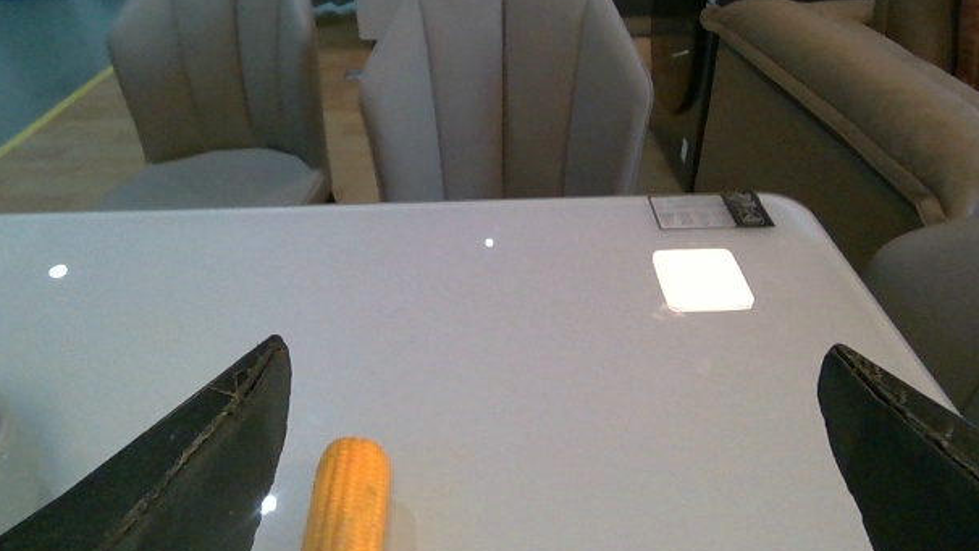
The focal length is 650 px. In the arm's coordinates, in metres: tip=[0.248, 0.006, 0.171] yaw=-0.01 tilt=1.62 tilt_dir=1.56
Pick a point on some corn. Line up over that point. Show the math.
Corn: at (343, 517)
Where the gripper would land: below the image
Gap right in the image ≈ -0.112 m
Gap up in the image ≈ 0.182 m
Image right, in the arm's axes = (cos(yaw), sin(yaw)) = (cos(-0.01), sin(-0.01)) = (1.000, -0.010)
Image up, in the arm's axes = (-sin(yaw), cos(yaw)) = (0.010, 1.000)
Move = gap right × image right + gap up × image up = -0.112 × (1.000, -0.010) + 0.182 × (0.010, 1.000) = (-0.110, 0.183) m
New position = tip + move = (0.248, 0.006) + (-0.110, 0.183) = (0.138, 0.189) m
Length of the move = √((-0.110)² + 0.183²) = 0.214 m
Already lined up (within 0.02 m)? 0.214 ≥ 0.02, so no
